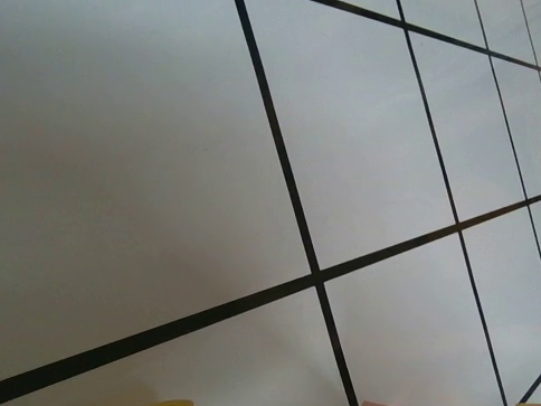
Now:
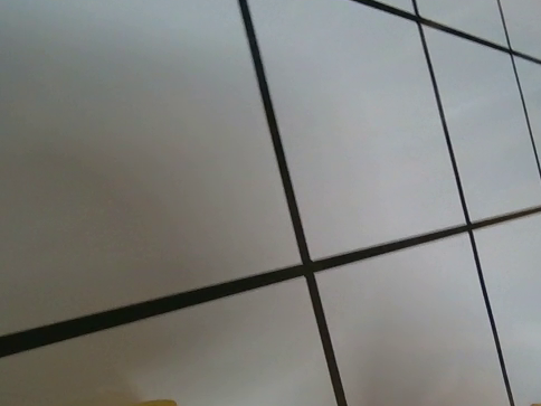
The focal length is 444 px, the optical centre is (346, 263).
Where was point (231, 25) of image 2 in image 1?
out of view
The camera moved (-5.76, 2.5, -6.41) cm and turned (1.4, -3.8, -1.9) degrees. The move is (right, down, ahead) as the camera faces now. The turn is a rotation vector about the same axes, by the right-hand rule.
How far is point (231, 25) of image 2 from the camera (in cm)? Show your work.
Same point in image 1: out of view, so can't triangulate
Estimated depth ~ 13.2 cm
